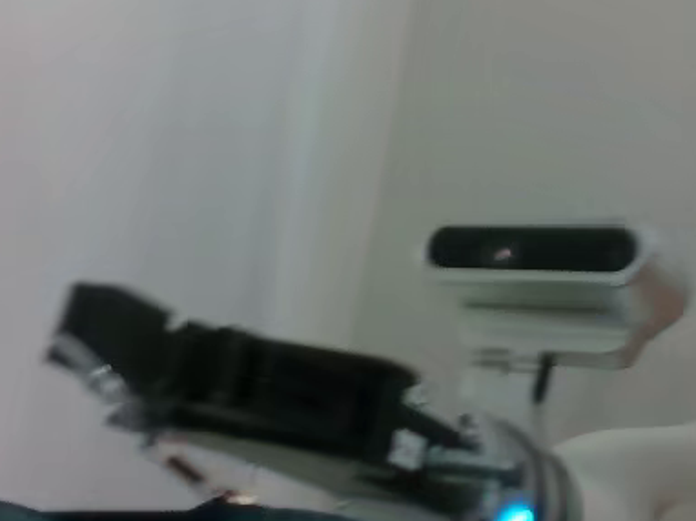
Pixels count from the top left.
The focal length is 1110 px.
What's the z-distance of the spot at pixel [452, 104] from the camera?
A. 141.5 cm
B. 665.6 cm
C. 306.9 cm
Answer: A. 141.5 cm
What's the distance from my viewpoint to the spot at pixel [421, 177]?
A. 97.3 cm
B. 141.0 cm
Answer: B. 141.0 cm
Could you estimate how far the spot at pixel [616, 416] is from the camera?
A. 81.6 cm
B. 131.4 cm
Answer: B. 131.4 cm
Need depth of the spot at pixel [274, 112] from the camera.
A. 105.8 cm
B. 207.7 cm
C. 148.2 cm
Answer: A. 105.8 cm
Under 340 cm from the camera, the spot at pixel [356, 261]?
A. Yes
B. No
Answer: A. Yes
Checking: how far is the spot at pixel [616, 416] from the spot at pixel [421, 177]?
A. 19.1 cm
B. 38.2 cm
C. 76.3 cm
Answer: B. 38.2 cm
